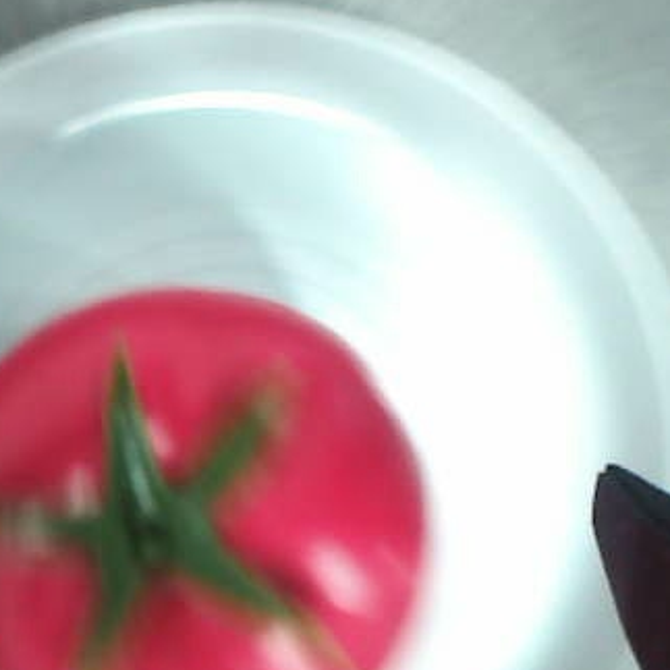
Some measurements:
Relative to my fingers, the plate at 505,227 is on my right.
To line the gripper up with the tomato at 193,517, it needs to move 0.009m left.
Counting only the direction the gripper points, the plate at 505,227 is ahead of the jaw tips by 0.083m.
